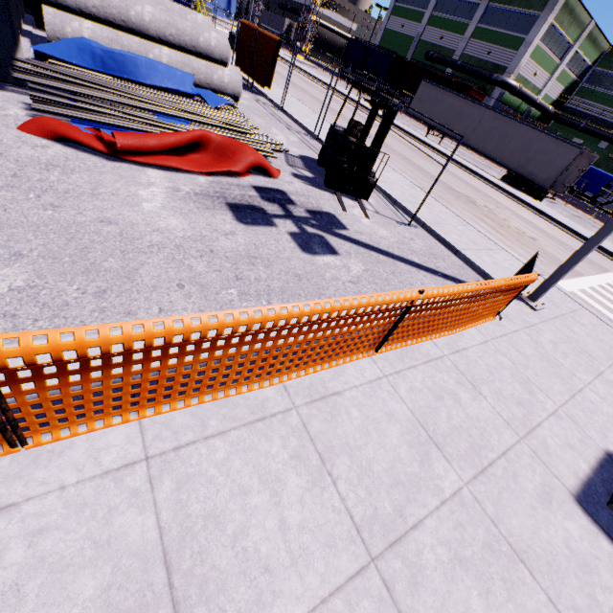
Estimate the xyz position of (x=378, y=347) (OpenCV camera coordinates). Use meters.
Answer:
(0.88, 0.49, 3.71)

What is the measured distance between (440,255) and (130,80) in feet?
31.3

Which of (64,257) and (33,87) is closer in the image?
(64,257)

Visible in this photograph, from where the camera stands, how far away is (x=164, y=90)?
29.1ft

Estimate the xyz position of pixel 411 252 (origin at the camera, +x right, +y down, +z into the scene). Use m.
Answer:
(2.38, -1.23, 6.96)

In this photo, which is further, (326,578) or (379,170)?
(379,170)

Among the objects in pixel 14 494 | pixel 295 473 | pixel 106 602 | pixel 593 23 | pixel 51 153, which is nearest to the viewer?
pixel 106 602

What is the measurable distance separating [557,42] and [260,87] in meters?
41.3

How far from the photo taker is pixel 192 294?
3684 mm

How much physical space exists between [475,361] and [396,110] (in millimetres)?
5798

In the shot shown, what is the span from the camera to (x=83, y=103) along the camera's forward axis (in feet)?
21.2

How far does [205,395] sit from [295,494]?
1087 mm

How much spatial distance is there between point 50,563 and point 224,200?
17.2ft

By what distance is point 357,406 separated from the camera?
3135mm

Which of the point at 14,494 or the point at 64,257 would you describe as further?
the point at 64,257

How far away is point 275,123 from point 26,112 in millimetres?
7964

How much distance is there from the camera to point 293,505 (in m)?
2.28

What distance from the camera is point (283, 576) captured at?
1963 millimetres

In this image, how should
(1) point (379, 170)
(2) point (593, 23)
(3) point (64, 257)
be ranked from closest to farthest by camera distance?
(3) point (64, 257), (1) point (379, 170), (2) point (593, 23)

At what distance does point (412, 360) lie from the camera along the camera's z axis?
396 centimetres

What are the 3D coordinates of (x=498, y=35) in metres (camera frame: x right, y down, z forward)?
(22.20, -31.28, 35.44)

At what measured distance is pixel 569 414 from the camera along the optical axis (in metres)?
4.29

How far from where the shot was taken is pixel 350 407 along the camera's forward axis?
3.09 m
